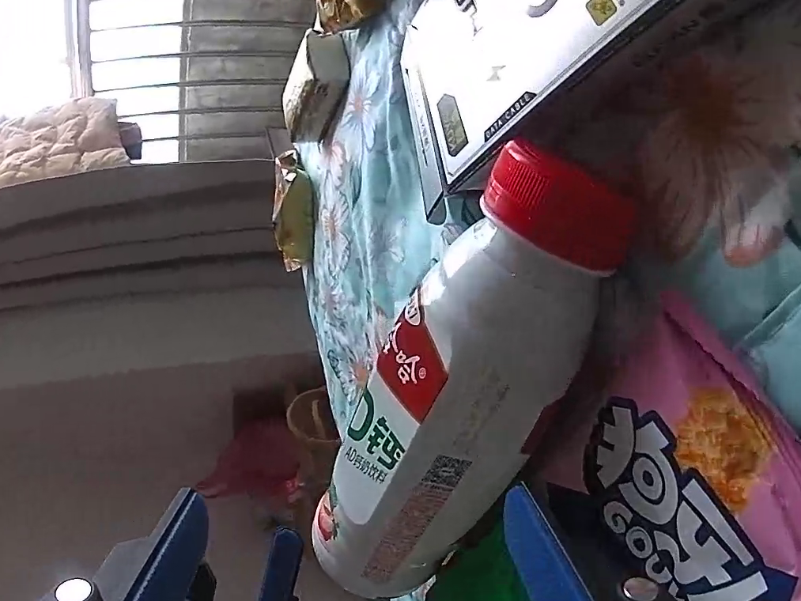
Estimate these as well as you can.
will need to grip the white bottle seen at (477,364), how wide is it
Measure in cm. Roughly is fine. Approx. 5 centimetres.
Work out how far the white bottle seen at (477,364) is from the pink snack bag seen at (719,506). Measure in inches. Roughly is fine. Approx. 3 inches.
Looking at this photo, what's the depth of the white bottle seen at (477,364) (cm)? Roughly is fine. Approx. 11 centimetres.
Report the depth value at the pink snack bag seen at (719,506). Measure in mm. Approx. 81 millimetres.
